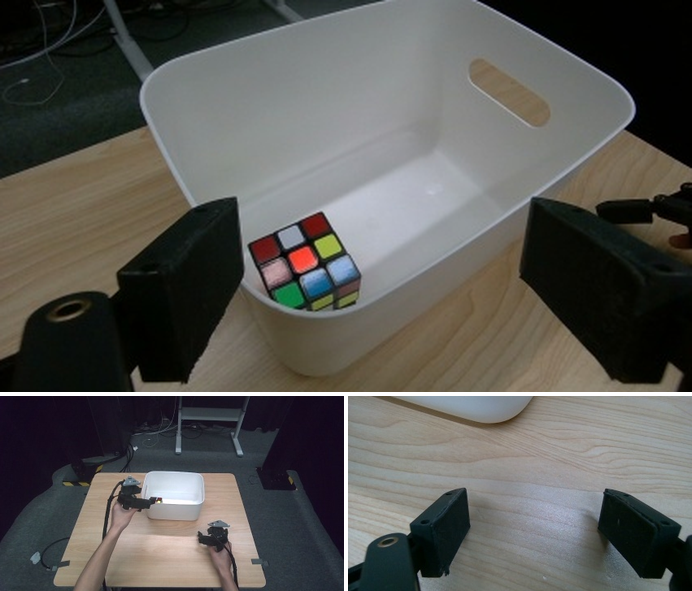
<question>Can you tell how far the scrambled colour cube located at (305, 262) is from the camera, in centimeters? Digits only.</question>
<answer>22.9</answer>
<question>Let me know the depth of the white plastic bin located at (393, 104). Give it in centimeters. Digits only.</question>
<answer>35.6</answer>
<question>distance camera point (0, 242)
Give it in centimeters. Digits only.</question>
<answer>28.7</answer>
